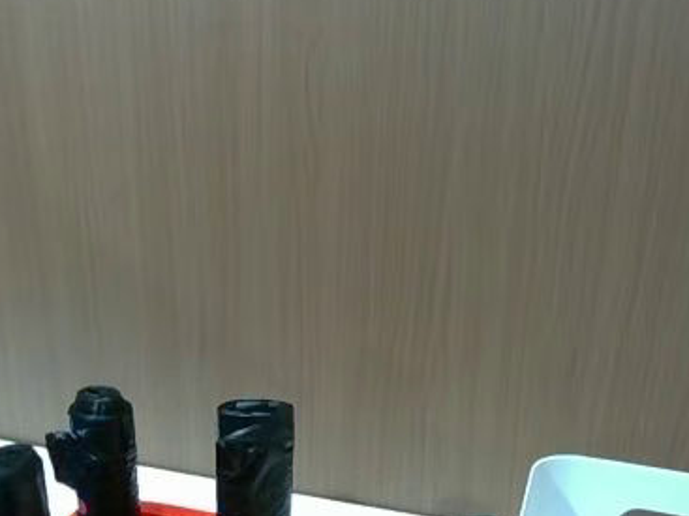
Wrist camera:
Query: Find the distance between the spot at pixel (205, 443) and the spot at pixel (168, 340). Give it in cm. Answer in a sentence.
Result: It comes to 10.2 cm.
Query: how far is the spot at pixel (323, 481) from the spot at pixel (333, 57) in real life
Give it in cm. Tell me briefly.
Result: 35.3 cm or so.
Query: Quick one: depth of the spot at pixel (168, 340)? Give it in cm. Answer in a sentence.
Result: It's roughly 64.4 cm from the lens.
Query: Camera-to-spot at pixel (205, 443) range? Give it in cm. Tell me briefly.
Result: Close to 65.8 cm.
Query: The spot at pixel (98, 334) and the spot at pixel (359, 194): distance? Give it in cm. Tell me briefly.
Result: Estimated: 27.7 cm.
Query: Estimate how far from the lens the spot at pixel (359, 194) is. Give it in cm. Answer in a sentence.
Result: It's 57.4 cm away.
Query: So how far away from us is the spot at pixel (323, 481) in this picture? Give it in cm. Answer in a sentence.
Result: The camera is 63.8 cm from the spot at pixel (323, 481).
Query: Depth of the spot at pixel (333, 57) from the viewer? Give it in cm. Answer in a sentence.
Result: It's 55.6 cm away.
